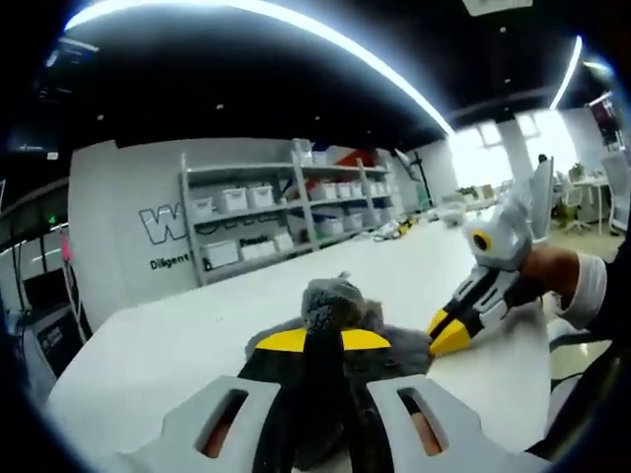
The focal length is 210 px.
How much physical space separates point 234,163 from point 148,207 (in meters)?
1.438

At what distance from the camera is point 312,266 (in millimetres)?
925

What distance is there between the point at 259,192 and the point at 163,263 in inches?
59.58

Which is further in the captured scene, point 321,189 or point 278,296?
point 321,189

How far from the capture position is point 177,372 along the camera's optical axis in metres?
0.215

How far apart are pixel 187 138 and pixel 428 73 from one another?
12.998 feet

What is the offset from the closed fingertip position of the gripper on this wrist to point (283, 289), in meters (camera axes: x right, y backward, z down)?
(-0.110, -0.516, 0.115)

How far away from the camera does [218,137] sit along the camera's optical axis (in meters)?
2.685

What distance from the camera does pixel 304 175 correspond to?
11.026 feet

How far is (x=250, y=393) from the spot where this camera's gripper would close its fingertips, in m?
0.077

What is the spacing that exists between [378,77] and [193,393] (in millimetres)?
3696

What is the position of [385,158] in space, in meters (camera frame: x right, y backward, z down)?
(1.868, -5.377, -2.198)

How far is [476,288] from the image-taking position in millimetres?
193

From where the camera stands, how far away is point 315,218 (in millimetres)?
3800

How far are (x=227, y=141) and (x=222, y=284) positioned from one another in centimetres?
269.0

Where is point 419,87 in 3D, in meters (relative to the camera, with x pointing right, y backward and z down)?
(1.794, -2.720, -2.675)

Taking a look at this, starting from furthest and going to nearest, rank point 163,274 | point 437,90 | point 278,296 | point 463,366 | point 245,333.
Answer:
point 437,90
point 163,274
point 278,296
point 245,333
point 463,366

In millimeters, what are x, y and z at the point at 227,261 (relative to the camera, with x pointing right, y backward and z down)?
(-1076, -2279, 292)

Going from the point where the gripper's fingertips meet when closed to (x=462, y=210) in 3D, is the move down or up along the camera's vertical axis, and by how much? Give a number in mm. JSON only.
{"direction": "up", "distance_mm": 195}

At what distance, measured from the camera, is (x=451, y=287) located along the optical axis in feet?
1.110

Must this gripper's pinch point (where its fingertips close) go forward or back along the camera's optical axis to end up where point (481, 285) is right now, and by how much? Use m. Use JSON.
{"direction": "forward", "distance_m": 0.067}

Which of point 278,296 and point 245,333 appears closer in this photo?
point 245,333

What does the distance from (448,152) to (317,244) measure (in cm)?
477.7

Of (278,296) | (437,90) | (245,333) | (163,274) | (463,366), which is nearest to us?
(463,366)

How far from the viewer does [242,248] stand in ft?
8.071

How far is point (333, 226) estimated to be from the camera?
3315 millimetres

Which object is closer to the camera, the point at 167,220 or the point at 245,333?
the point at 245,333
